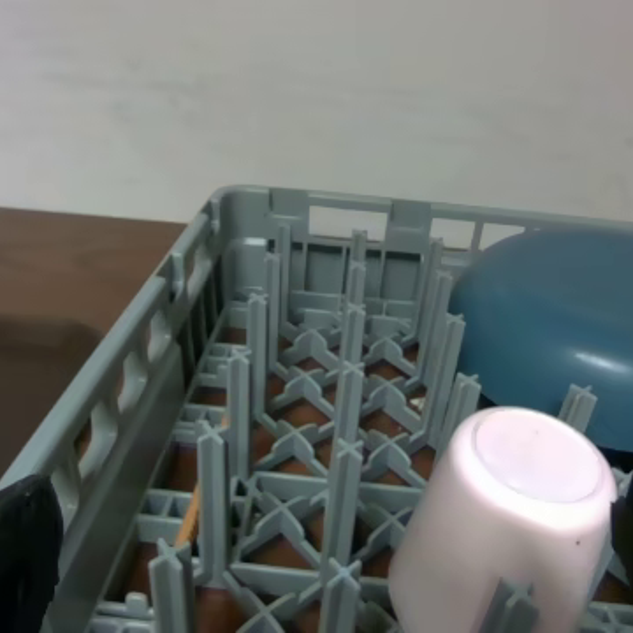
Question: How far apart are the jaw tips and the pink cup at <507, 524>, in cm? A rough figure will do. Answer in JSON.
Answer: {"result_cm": 11}

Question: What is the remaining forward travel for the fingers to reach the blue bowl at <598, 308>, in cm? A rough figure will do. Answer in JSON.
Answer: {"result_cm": 21}

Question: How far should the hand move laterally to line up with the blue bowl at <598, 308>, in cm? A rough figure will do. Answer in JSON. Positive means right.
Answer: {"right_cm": 15}

